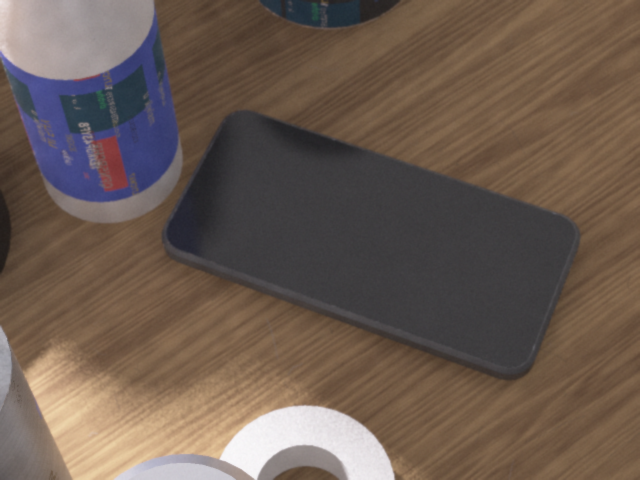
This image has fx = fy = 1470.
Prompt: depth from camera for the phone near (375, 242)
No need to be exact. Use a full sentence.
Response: The phone near (375, 242) has a depth from the camera of 54 centimeters.

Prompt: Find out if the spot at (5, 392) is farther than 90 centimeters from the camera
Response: No.

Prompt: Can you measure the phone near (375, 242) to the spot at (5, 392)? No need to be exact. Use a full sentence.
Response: The phone near (375, 242) and the spot at (5, 392) sit about 19 centimeters from each other.

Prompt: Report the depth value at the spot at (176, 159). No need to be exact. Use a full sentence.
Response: The spot at (176, 159) has a depth from the camera of 56 centimeters.

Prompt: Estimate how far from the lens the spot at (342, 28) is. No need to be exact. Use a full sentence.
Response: Relative to the camera, the spot at (342, 28) sits at a depth of 60 centimeters.

